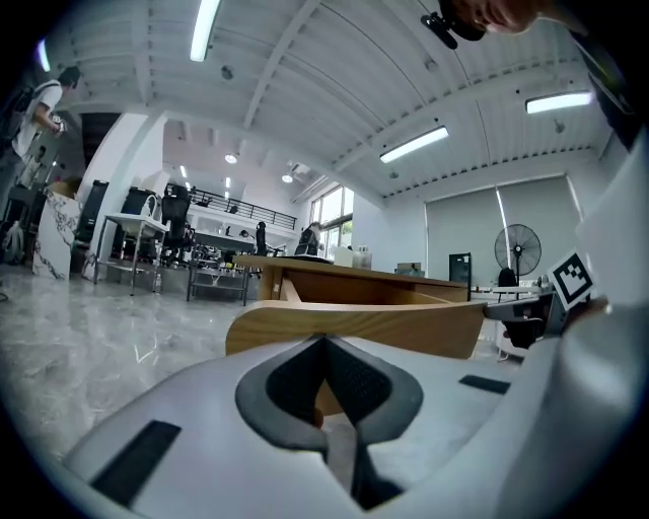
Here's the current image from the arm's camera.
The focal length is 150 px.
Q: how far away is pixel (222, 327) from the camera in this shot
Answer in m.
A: ~0.93 m.
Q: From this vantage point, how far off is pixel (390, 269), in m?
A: ~3.90 m.
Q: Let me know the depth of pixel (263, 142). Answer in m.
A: ~2.21 m.
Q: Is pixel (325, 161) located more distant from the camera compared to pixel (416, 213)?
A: No.
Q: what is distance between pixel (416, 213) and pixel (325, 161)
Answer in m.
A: ~2.58 m.
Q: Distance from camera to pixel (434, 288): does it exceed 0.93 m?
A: No.
